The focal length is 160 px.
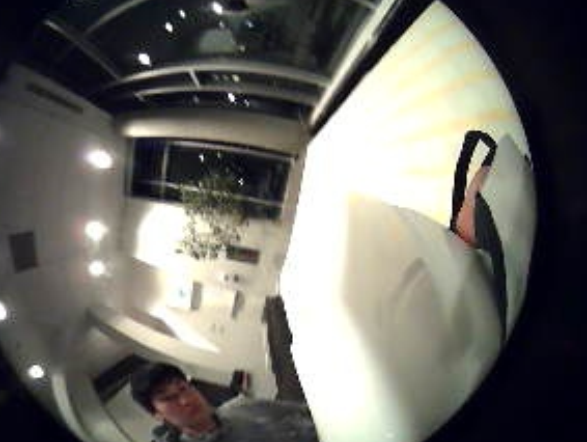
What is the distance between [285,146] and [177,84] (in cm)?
191.5

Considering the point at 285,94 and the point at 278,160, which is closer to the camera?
the point at 285,94

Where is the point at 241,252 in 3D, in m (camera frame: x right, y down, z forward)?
(-0.969, 0.606, 2.938)

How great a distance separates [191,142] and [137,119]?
47.80 inches

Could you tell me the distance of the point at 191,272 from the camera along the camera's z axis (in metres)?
2.79

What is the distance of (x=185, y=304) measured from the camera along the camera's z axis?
116.12 inches

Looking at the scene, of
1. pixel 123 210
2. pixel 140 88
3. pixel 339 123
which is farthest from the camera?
pixel 123 210

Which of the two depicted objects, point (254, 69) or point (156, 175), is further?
point (156, 175)

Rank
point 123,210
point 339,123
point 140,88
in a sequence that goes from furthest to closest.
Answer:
1. point 123,210
2. point 140,88
3. point 339,123

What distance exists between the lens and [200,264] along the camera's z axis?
2803 millimetres

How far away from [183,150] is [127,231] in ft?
7.56

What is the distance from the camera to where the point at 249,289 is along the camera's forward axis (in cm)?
308.0

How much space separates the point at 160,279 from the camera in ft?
9.25

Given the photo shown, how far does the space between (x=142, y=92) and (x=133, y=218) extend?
262.0cm

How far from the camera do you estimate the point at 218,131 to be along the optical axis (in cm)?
201.6

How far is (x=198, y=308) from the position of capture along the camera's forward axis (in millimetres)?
2986

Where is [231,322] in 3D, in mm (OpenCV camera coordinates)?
(-1313, 2360, 3124)

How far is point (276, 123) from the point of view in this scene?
2162mm

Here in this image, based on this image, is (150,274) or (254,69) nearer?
(254,69)

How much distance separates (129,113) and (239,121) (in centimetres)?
206.2

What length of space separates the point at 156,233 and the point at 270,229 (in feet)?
7.94

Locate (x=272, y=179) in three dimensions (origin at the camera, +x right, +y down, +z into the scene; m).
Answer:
(-0.425, -0.892, 3.364)

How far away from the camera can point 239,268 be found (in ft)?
9.76
